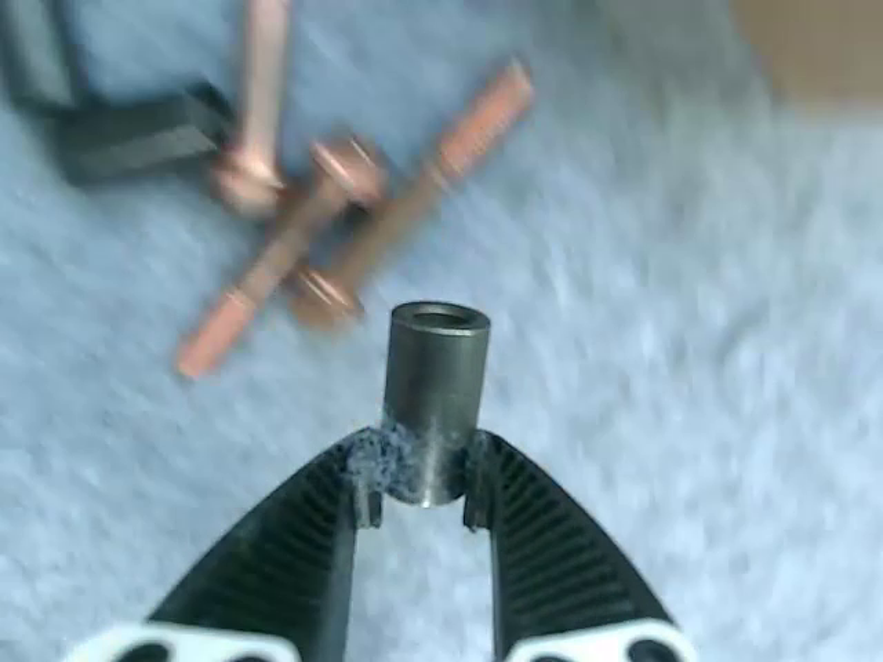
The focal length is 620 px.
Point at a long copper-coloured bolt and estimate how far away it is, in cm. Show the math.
Pixel: (326, 299)
Edges: (300, 318), (533, 93)
Size in the image = √((533 − 300)² + (318 − 93)²) = 324 px
Physical size ≈ 7.3 cm
Distance from the camera = focal length × physical size ÷ size in the image = 620 × 7.3 ÷ 324 = 14.0 cm
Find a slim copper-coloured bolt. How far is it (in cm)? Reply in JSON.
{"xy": [250, 182], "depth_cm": 13.3}
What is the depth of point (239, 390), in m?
0.162
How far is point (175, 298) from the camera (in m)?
0.154
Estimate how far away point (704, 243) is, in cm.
15.0
